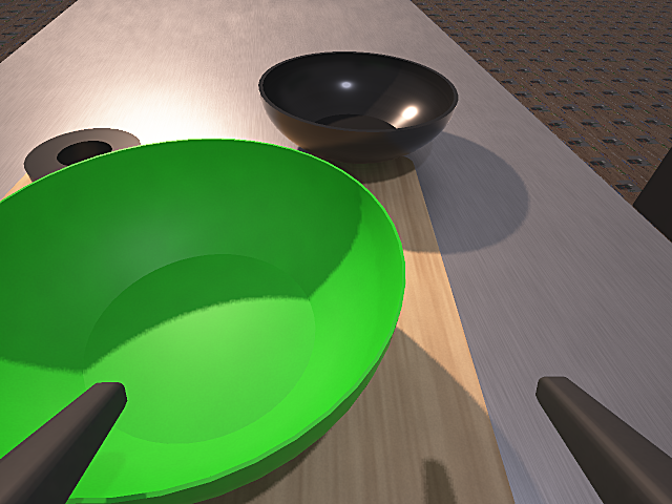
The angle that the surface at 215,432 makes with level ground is 1 deg.
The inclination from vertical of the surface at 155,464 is 52 deg.
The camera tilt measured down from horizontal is 44 deg.
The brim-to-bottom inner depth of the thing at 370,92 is 3.9 cm.
